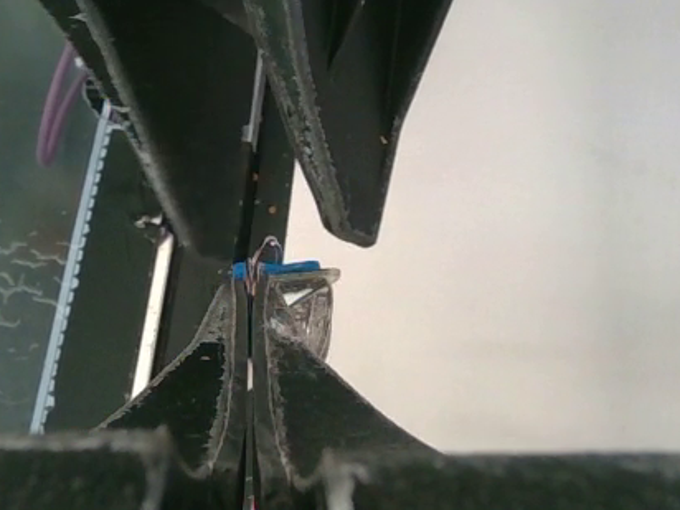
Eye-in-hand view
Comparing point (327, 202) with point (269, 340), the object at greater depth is point (327, 202).
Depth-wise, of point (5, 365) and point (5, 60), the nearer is point (5, 365).
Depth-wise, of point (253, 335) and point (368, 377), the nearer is point (253, 335).
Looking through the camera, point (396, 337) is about 20 inches away.
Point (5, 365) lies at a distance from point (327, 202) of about 17 inches.
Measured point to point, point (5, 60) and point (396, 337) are 16 inches apart.
